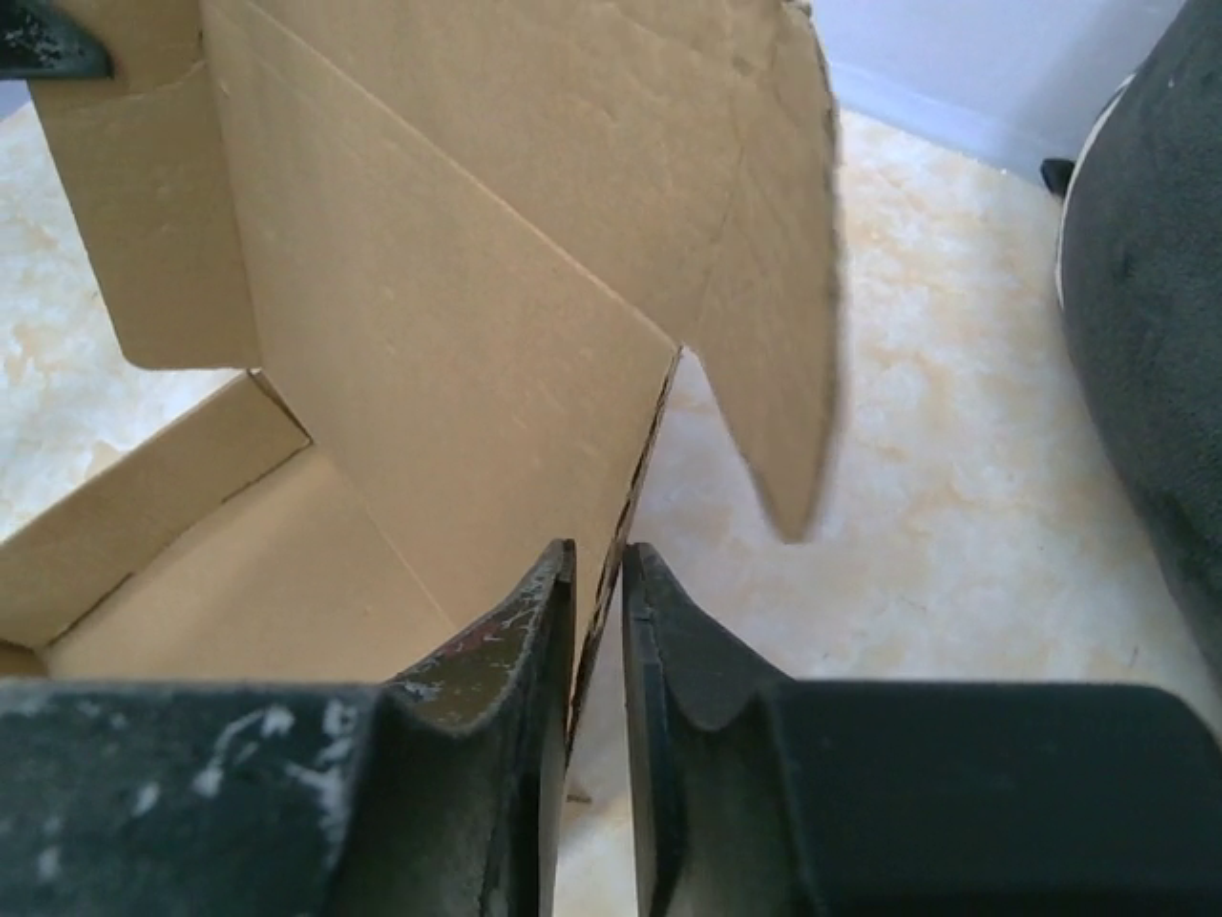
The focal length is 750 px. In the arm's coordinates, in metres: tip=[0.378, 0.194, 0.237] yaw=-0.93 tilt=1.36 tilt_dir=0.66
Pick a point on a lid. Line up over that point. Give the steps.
Lid: pixel (440, 325)
Where the gripper would land: (643, 732)
Offset right in the image ≈ -0.045 m
Offset up in the image ≈ 0.080 m
Image right, in the arm's axes = (cos(yaw), sin(yaw)) = (cos(-0.93), sin(-0.93)) = (0.598, -0.802)
Image up, in the arm's axes = (-sin(yaw), cos(yaw)) = (0.802, 0.598)
Move = offset right × image right + offset up × image up = -0.045 × (0.598, -0.802) + 0.080 × (0.802, 0.598) = (0.037, 0.084) m
New position = tip + move = (0.378, 0.194) + (0.037, 0.084) = (0.415, 0.278) m
Distance to move = √(0.037² + 0.084²) = 0.092 m
Lined up to begin with (within 0.02 m)? 0.092 ≥ 0.02, so no
